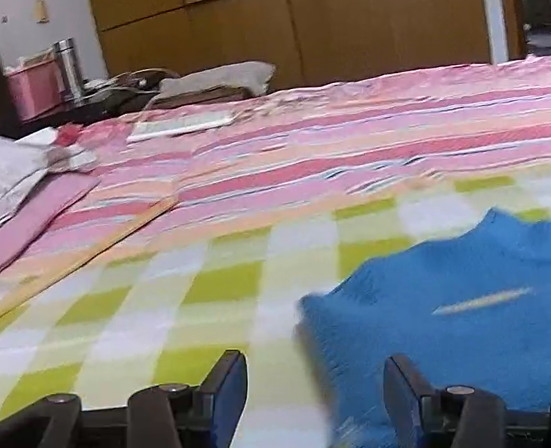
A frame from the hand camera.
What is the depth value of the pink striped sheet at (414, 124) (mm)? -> It's about 683 mm away.
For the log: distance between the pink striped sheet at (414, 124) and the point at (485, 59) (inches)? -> ~64.1 in
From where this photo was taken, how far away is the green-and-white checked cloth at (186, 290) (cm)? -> It's roughly 37.8 cm from the lens.
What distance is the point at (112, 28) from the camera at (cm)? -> I'd say 208.2 cm.
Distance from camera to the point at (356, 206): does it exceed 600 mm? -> No.
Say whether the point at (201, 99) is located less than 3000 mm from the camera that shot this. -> Yes.
